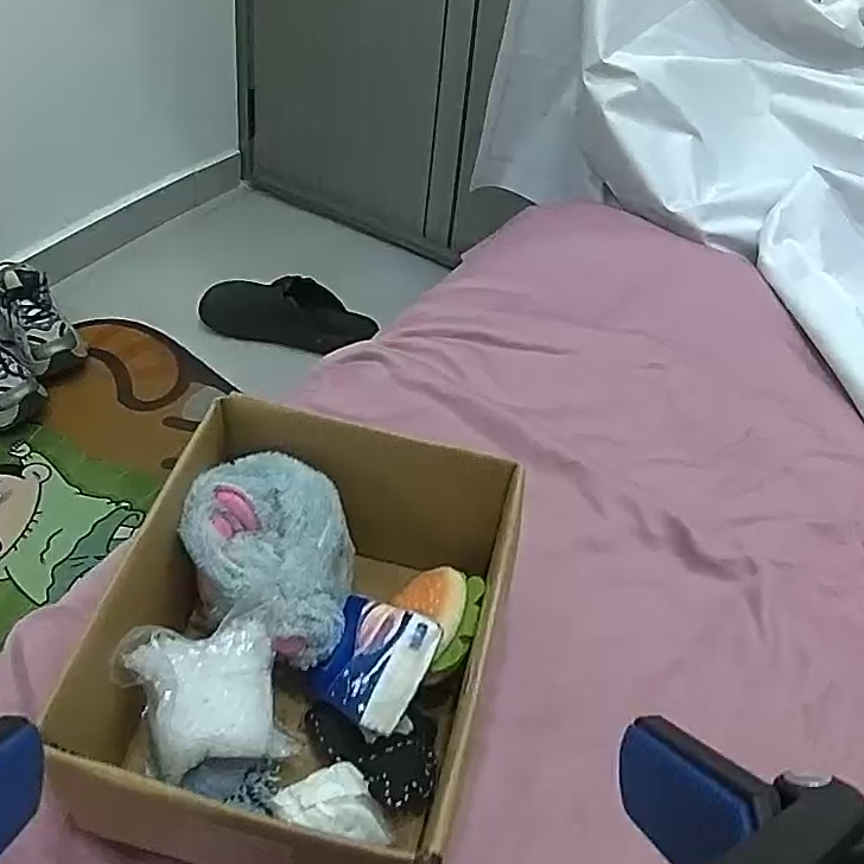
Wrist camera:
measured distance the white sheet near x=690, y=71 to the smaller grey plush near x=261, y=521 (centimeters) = 64
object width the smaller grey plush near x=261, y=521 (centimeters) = 7
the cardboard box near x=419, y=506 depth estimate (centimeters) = 43
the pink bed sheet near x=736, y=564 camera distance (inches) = 18
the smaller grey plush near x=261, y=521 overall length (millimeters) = 102
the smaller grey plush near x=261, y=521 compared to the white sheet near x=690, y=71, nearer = smaller grey plush
